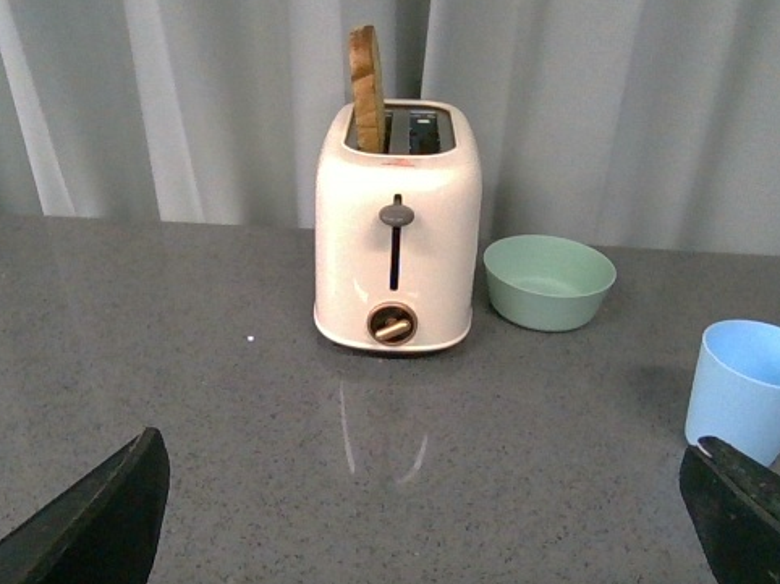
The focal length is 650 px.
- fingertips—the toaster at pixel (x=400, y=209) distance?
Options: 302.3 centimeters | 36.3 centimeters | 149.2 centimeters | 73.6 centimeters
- 36.3 centimeters
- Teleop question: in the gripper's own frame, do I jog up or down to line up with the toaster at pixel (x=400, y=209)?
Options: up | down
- down
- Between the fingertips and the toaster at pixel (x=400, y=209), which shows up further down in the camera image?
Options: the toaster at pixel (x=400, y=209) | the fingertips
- the fingertips
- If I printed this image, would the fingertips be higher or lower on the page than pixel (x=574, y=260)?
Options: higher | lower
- lower
